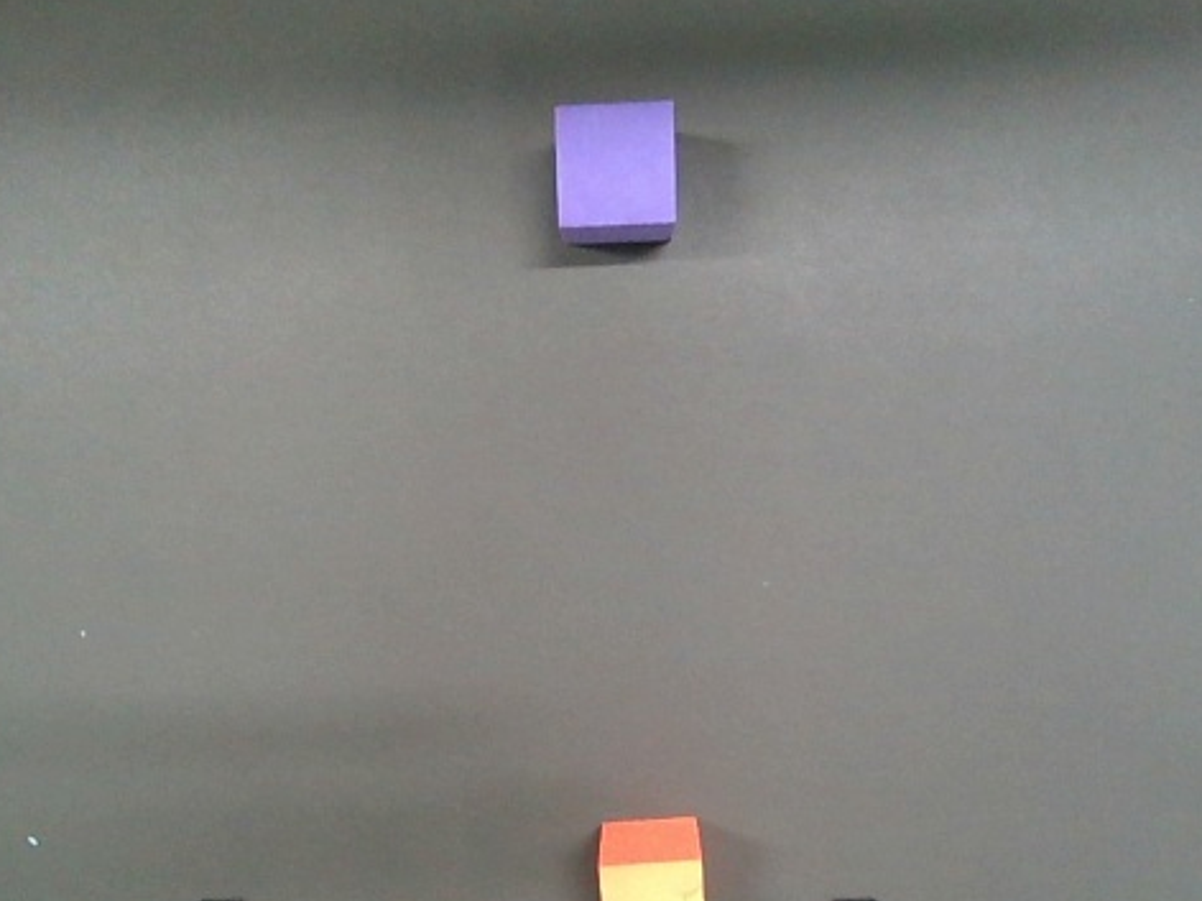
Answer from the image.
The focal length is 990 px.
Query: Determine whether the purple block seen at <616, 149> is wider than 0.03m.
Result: Yep.
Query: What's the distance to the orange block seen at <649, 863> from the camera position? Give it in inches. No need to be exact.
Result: 23
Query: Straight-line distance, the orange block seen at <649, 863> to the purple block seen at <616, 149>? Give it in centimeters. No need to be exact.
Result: 40
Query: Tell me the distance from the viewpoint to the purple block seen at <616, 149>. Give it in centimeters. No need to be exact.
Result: 51
